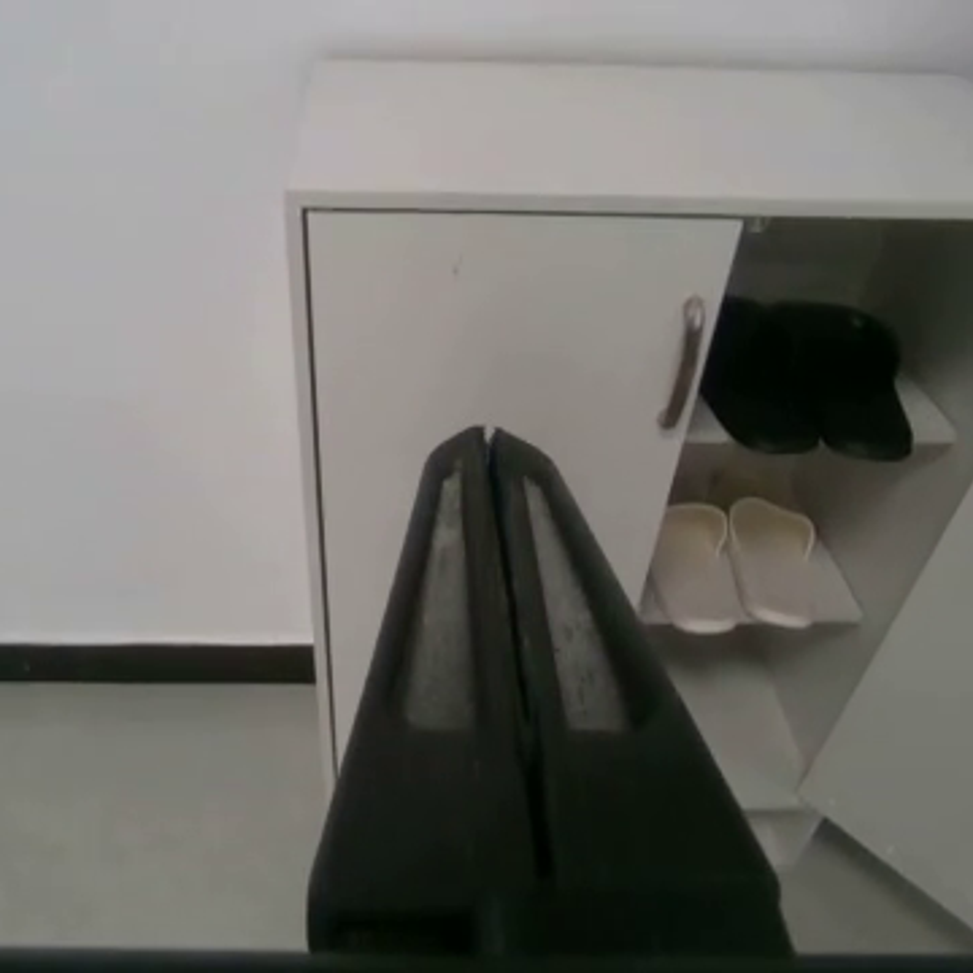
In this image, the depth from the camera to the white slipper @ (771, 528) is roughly 92.0 cm.
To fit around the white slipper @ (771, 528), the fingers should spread 7.7 cm.
